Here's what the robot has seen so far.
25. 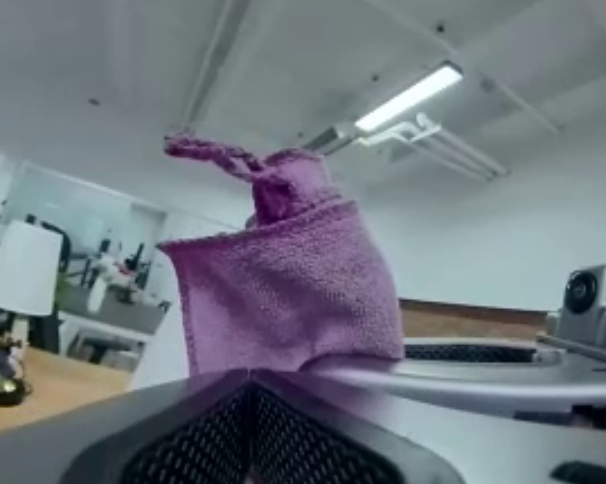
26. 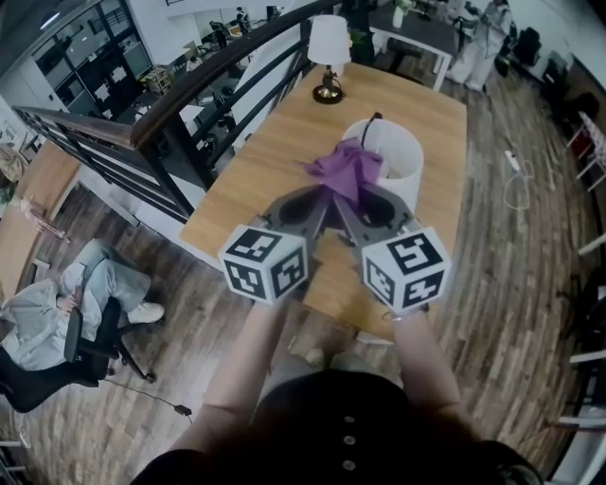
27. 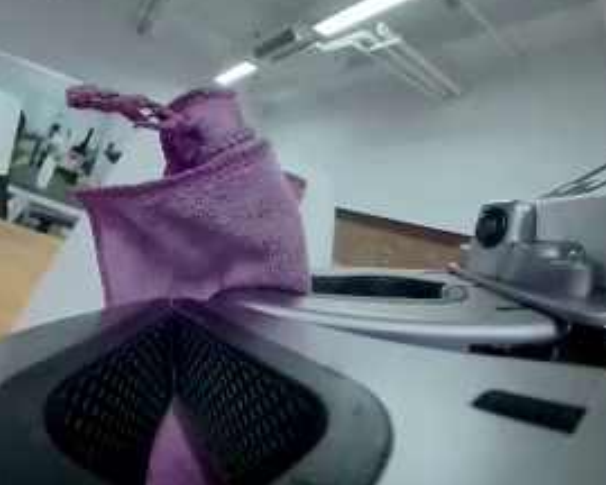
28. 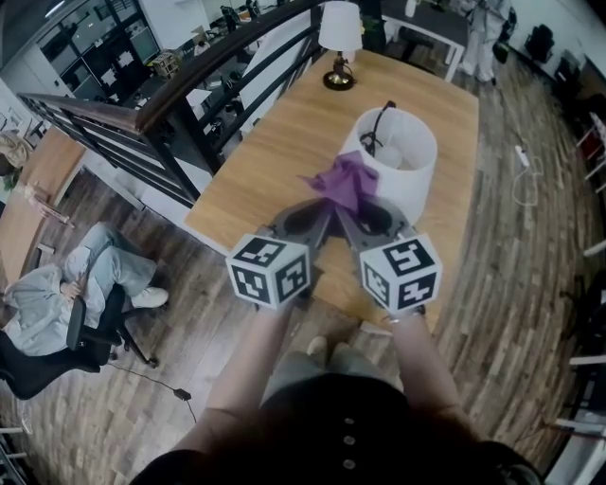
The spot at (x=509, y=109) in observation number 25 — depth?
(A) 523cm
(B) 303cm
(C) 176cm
(B) 303cm
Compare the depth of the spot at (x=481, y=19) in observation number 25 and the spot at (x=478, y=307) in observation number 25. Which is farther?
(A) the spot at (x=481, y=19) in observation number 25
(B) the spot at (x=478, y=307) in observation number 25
(B) the spot at (x=478, y=307) in observation number 25
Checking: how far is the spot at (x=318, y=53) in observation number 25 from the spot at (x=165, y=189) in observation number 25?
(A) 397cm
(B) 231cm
(A) 397cm
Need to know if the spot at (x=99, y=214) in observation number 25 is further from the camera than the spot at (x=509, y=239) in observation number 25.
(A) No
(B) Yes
(B) Yes
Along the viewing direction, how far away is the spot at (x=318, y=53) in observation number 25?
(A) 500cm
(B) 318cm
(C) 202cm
(B) 318cm
